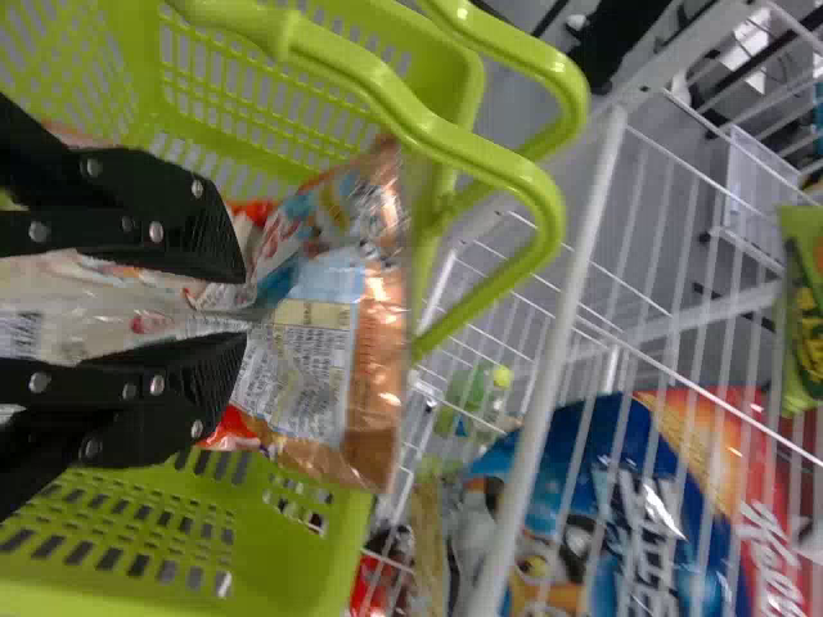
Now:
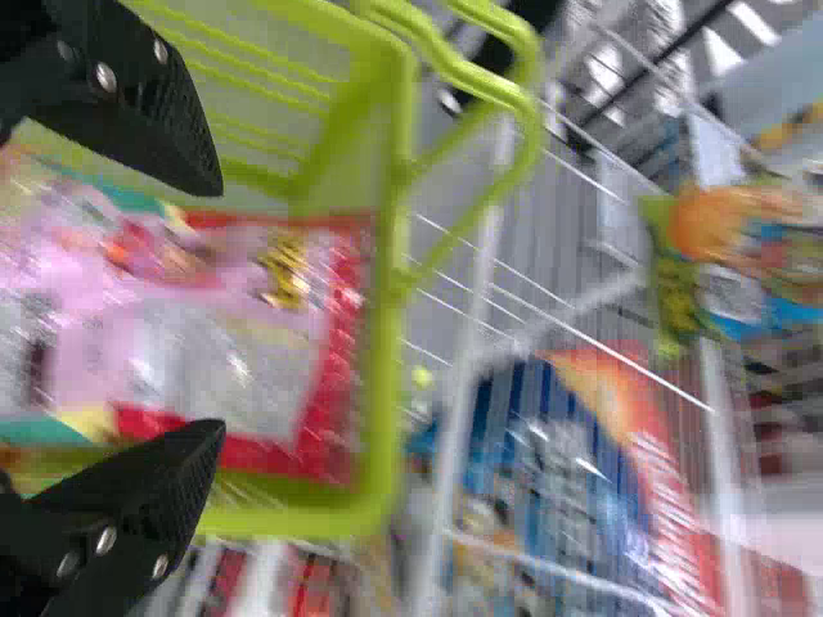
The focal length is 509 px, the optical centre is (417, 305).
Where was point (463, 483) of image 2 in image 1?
[528, 523]
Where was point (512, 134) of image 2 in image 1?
[622, 126]
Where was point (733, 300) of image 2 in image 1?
out of view
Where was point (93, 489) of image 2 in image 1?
on the gripper
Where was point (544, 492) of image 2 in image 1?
[622, 552]
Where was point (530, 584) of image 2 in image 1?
out of view
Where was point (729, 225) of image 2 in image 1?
out of view
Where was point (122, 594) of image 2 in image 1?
on the gripper
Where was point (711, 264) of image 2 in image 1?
out of view
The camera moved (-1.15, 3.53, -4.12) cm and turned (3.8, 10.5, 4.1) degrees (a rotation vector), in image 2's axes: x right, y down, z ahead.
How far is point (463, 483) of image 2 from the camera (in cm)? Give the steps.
Same point in image 1: (528, 523)
Lens distortion: small
With the camera's turn undone = (528, 523) rotated by (-3.8, -10.5, -4.1) degrees = (451, 553)
Parallax in y = 553 - 483 = 70 px
Pixels from centre = 553 - 305 = 248 px
Depth = (focal length × move down - pixels from centre × move ahead) / parallax = (509 × 3.53 - 248 × (-4.12)) / 70 = (1796.77 - (-1021.76)) / 70 = 2818.53 / 70 = 40.3 cm
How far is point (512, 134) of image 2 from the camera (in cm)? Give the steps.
Same point in image 1: (622, 126)
Lens distortion: small
With the camera's turn undone = (622, 126) rotated by (-3.8, -10.5, -4.1) degrees = (506, 161)
Parallax in y = 161 - 134 = 27 px
Pixels from centre = 161 - 305 = -144 px
Depth = (focal length × move down - pixels from centre × move ahead) / parallax = (509 × 3.53 - (-144) × (-4.12)) / 27 = (1796.77 - 593.28) / 27 = 1203.49 / 27 = 44.6 cm
